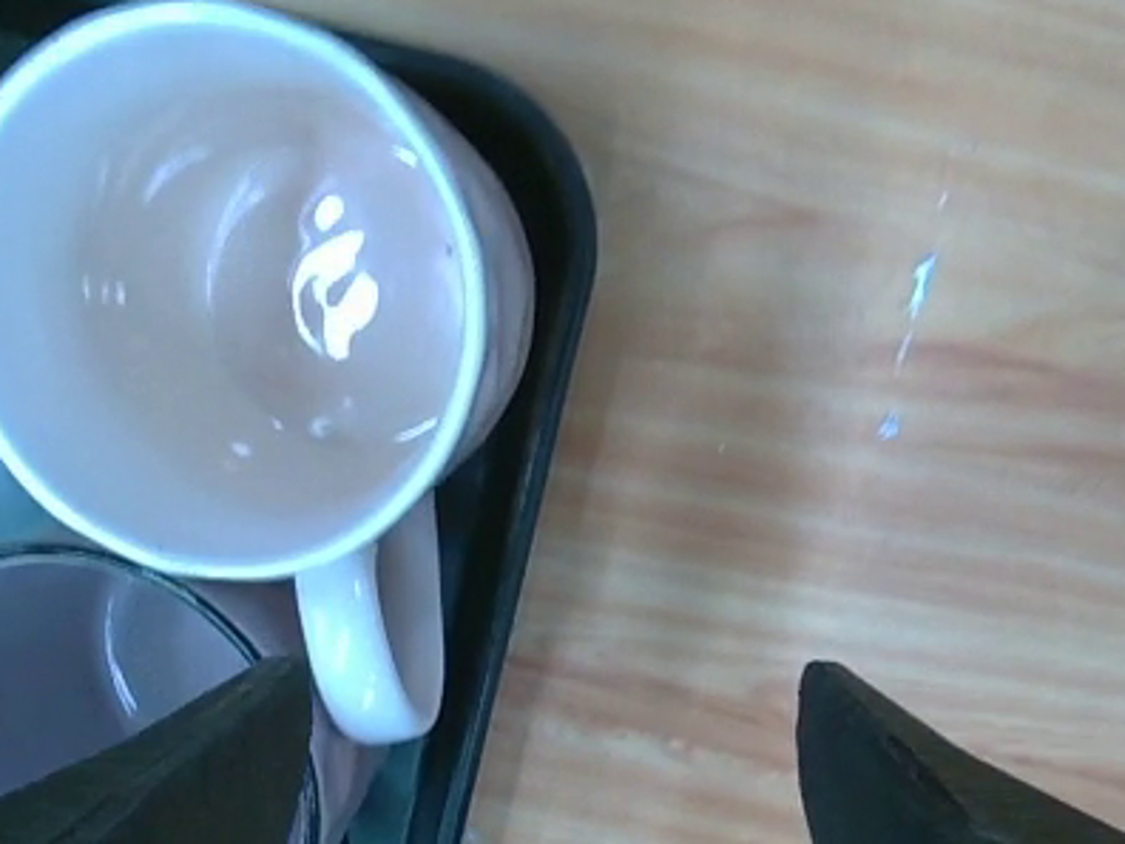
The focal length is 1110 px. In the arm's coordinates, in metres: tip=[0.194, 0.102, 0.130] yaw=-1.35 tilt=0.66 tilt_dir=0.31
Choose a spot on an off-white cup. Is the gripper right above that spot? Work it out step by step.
Off-white cup: at (367, 575)
Spot straight below the gripper: (601, 527)
Offset right in the image ≈ -0.036 m
Offset up in the image ≈ 0.006 m, ignoring height (the point only appears below the landing spot because of the viewpoint)
Image right, in the arm's axes = (cos(yaw), sin(yaw)) = (cos(-1.35), sin(-1.35)) = (0.219, -0.976)
Image up, in the arm's axes = (-sin(yaw), cos(yaw)) = (0.976, 0.219)
Move = offset right × image right + offset up × image up = -0.036 × (0.219, -0.976) + 0.006 × (0.976, 0.219) = (-0.002, 0.036) m
Target = tip + move = (0.194, 0.102) + (-0.002, 0.036) = (0.192, 0.138) m
Length of the move = √((-0.002)² + 0.036²) = 0.036 m
Lined up (within 0.02 m)? 0.036 ≥ 0.02, so no
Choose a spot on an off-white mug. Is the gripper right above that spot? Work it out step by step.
Off-white mug: at (186, 154)
Spot straight below the gripper: (601, 527)
Offset right in the image ≈ -0.071 m
Offset up in the image ≈ 0.077 m
Image right, in the arm's axes = (cos(yaw), sin(yaw)) = (cos(-1.35), sin(-1.35)) = (0.219, -0.976)
Image up, in the arm's axes = (-sin(yaw), cos(yaw)) = (0.976, 0.219)
Move = offset right × image right + offset up × image up = -0.071 × (0.219, -0.976) + 0.077 × (0.976, 0.219) = (0.060, 0.086) m
Target = tip + move = (0.194, 0.102) + (0.060, 0.086) = (0.254, 0.188) m
Length of the move = √(0.060² + 0.086²) = 0.105 m
Lined up (within 0.02 m)? 0.105 ≥ 0.02, so no
